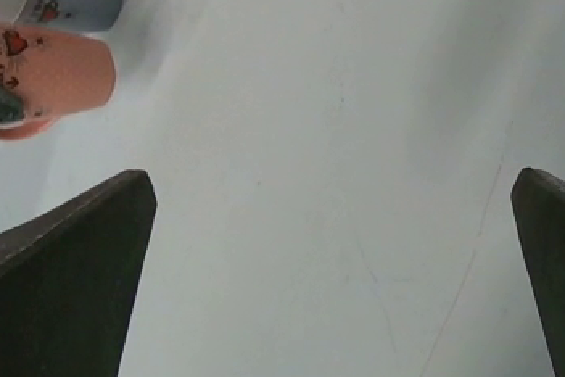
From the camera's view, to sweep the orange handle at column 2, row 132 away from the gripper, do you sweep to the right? no
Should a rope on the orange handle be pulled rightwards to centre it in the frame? yes
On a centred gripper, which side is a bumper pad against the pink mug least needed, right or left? right
